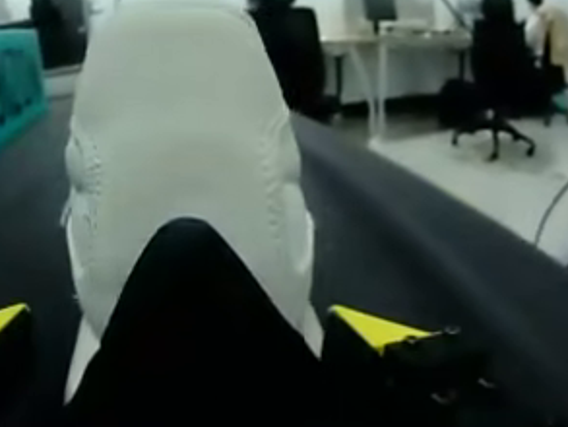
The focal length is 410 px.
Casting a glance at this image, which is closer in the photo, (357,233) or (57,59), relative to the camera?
(357,233)

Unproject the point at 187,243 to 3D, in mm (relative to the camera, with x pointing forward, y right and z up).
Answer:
(80, -19, -6)

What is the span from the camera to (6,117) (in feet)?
1.452

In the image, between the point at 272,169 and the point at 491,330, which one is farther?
the point at 491,330

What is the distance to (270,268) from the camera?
0.092m

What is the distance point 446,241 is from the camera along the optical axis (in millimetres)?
220

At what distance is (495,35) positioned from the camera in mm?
2725

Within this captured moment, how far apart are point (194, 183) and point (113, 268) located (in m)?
0.026

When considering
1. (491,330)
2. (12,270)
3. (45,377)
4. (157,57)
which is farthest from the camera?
(12,270)

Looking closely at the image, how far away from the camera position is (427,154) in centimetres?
265.4

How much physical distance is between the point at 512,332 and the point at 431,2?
416.3 centimetres

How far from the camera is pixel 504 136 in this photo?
2943mm

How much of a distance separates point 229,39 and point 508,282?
17.4 centimetres

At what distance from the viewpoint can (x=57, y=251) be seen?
0.210 meters

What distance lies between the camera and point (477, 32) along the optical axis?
2.749 meters

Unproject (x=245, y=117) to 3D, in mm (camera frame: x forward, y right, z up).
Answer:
(87, -8, 21)

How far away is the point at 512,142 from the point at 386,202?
3.121m

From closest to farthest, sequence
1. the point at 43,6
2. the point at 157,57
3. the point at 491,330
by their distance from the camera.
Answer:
1. the point at 157,57
2. the point at 491,330
3. the point at 43,6

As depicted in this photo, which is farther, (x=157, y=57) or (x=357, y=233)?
(x=357, y=233)

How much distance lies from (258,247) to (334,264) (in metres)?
0.120

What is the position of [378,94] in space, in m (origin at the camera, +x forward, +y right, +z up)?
(3.071, 0.774, 0.898)

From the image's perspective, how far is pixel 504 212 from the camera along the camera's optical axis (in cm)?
184.6

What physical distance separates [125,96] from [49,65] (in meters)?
2.750
